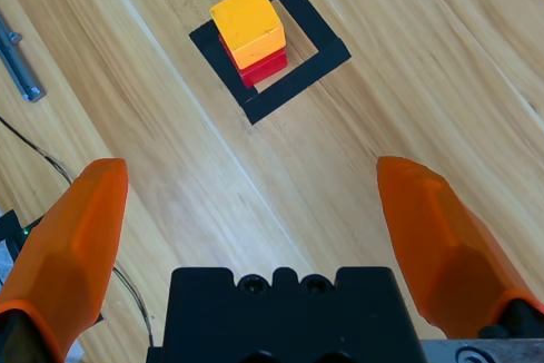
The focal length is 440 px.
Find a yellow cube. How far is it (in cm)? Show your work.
Location: (249, 25)
Edges: (223, 40), (275, 12)
Apparent span = √((275 - 223)² + (40 - 12)²) = 59 px
Physical span ≈ 4.1 cm
Distance = focal length × physical span / apparent span = 440 × 4.1 / 59 = 30.6 cm
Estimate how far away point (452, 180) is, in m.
0.35
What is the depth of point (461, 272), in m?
0.10
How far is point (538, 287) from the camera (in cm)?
32.9
